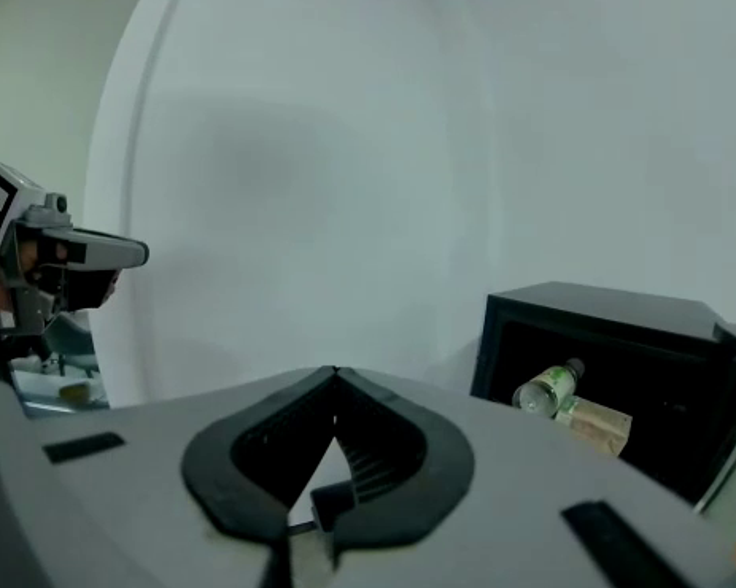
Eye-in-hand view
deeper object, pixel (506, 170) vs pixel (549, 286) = pixel (506, 170)
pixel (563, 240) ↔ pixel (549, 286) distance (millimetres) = 146
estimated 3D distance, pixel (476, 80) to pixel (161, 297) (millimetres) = 1107
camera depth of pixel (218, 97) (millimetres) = 371
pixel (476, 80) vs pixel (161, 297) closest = pixel (161, 297)
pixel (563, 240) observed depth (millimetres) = 529
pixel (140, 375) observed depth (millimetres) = 404
